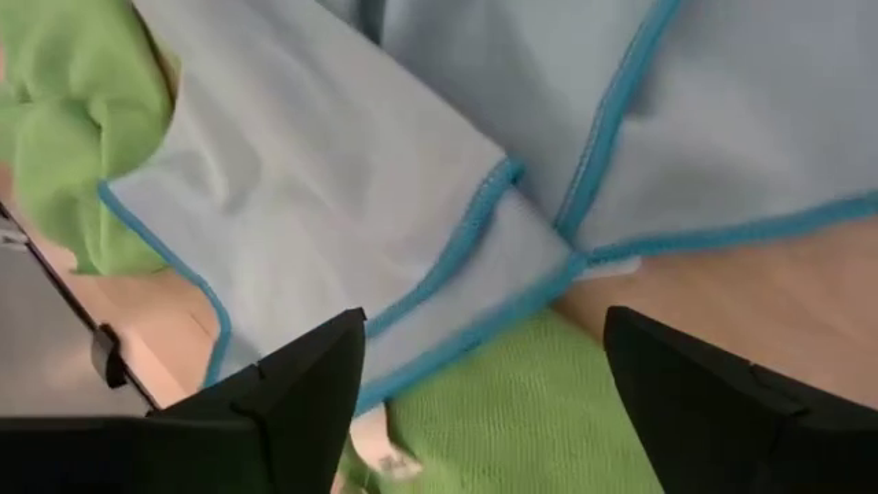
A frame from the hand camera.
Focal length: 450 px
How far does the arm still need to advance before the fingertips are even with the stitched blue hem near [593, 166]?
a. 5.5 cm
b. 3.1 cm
b.
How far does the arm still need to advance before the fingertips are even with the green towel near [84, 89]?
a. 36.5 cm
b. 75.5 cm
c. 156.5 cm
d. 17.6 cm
d.
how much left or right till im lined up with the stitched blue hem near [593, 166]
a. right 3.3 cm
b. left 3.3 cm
a.
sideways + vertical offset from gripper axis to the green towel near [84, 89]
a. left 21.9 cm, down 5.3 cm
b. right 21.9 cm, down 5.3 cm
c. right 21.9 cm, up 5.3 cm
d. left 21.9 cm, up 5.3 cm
d.
